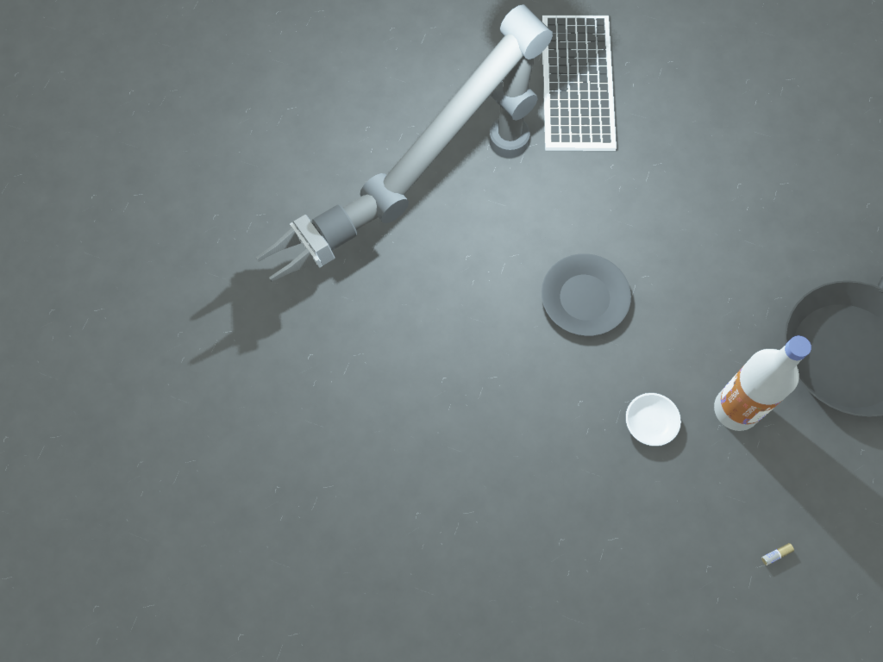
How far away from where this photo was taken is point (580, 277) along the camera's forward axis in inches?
64.74

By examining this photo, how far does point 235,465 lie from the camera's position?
5.028 feet

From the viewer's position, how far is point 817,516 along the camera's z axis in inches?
58.81

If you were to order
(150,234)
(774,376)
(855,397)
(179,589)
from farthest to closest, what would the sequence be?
(150,234) → (855,397) → (179,589) → (774,376)

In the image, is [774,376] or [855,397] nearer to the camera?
[774,376]

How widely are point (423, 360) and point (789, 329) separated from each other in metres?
0.617

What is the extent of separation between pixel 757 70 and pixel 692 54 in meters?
0.126

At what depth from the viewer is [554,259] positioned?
65.44 inches

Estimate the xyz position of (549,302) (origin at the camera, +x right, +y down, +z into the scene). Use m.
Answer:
(0.187, -0.050, 1.617)

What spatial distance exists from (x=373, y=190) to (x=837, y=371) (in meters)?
0.835

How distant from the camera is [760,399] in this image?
139.4 cm

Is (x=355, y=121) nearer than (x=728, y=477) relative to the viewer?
No

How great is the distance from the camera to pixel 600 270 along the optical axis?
1642 millimetres

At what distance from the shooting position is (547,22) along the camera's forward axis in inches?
72.09

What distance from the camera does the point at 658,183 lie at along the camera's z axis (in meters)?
1.716

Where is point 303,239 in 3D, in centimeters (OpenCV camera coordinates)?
(-22.7, -15.1, 153.7)

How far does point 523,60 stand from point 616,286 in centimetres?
41.6
